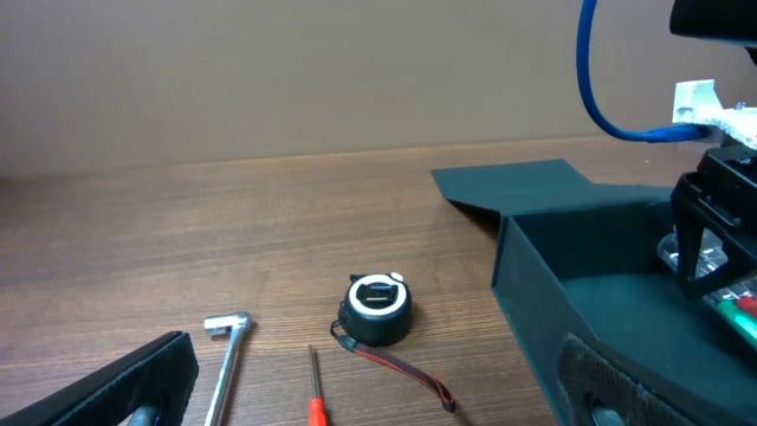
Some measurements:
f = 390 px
If the robot picked up the tape measure at x=374, y=321, which way would it have to carry it in the image to reach the red handle at x=316, y=408, down or up?
Options: up | down
down
Answer left or right: which side of the red handle at x=316, y=408 is the hand on in the photo?
Options: right | left
right
Would the gripper's fingertips be past the tape measure at x=374, y=321 after a 30 cm push forward?
Options: No | Yes
Yes
